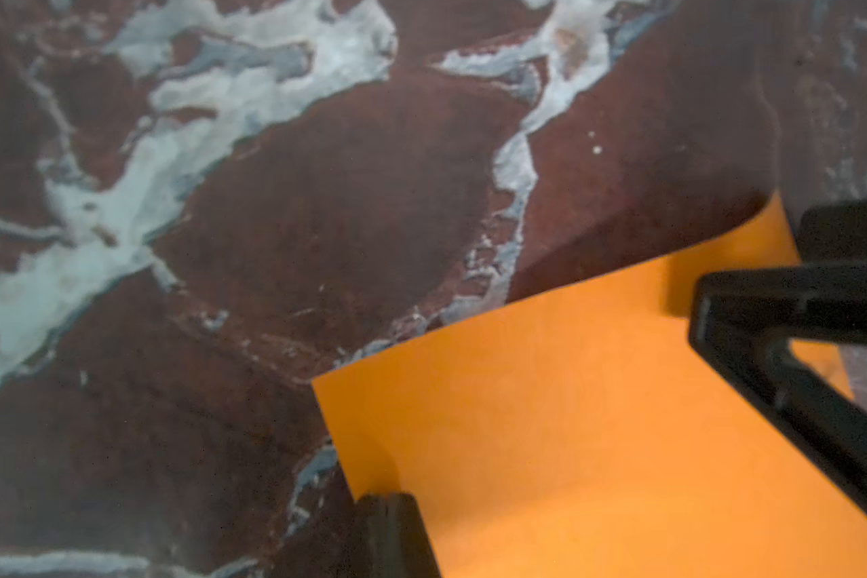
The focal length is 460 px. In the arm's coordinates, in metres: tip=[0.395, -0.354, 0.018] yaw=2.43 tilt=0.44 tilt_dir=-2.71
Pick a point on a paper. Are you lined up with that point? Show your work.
Paper: at (640, 531)
Spot straight below the gripper: (381, 502)
Error right in the image ≈ 0.060 m
Error up in the image ≈ -0.012 m
Image right, in the arm's axes = (cos(yaw), sin(yaw)) = (cos(2.43), sin(2.43)) = (-0.757, 0.653)
Image up, in the arm's axes = (-sin(yaw), cos(yaw)) = (-0.653, -0.757)
Move = error right × image right + error up × image up = 0.060 × (-0.757, 0.653) + (-0.012) × (-0.653, -0.757) = (-0.038, 0.048) m
Goal = tip + move = (0.395, -0.354) + (-0.038, 0.048) = (0.357, -0.306) m
Distance to move = √((-0.038)² + 0.048²) = 0.061 m
Lined up (within 0.02 m)? 0.061 ≥ 0.02, so no
